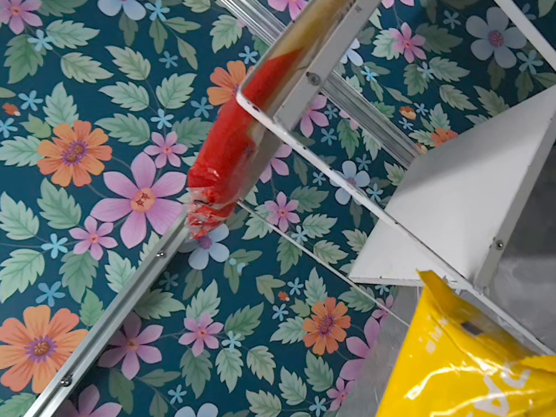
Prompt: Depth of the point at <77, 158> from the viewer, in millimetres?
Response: Maybe 801 mm.

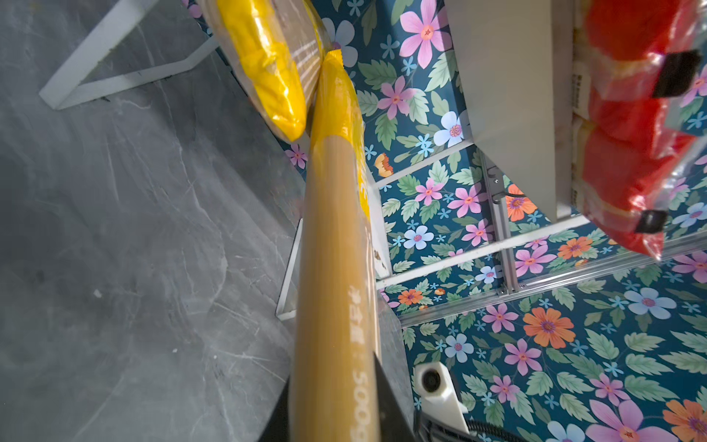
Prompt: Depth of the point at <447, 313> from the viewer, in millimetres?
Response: Maybe 901 mm.

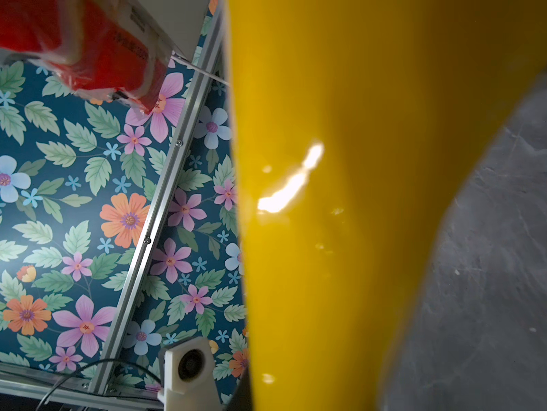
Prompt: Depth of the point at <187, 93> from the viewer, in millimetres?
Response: Maybe 489 mm.

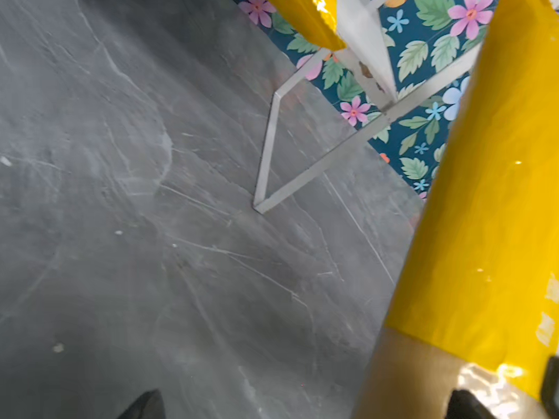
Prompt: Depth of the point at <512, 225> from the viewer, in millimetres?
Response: Maybe 113 mm.

